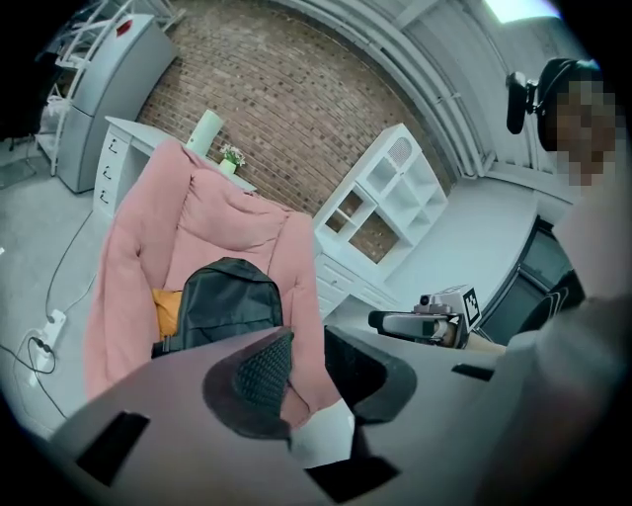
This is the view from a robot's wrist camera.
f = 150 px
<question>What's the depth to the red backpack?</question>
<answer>I don't see any red backpack in this image.</answer>
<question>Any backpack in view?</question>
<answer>Yes.</answer>
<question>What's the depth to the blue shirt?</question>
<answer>No blue shirt in view, so I can't say.</answer>
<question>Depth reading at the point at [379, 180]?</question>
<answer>The point at [379, 180] is at a depth of 44.5 inches.</answer>
